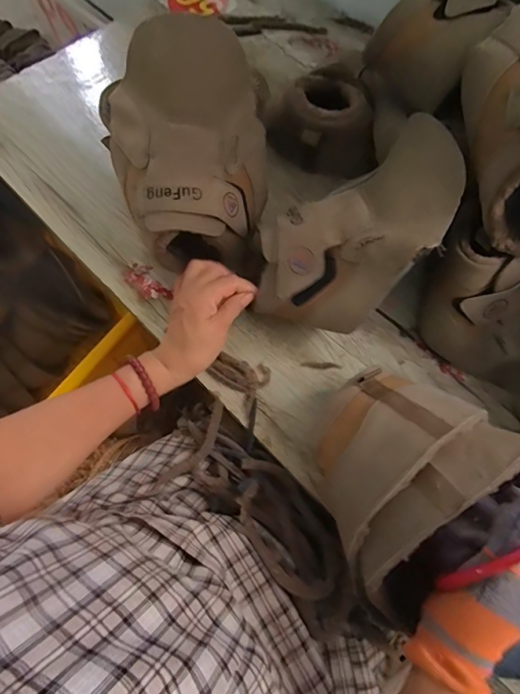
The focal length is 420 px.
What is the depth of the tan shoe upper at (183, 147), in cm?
45.6
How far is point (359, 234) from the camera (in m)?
0.392
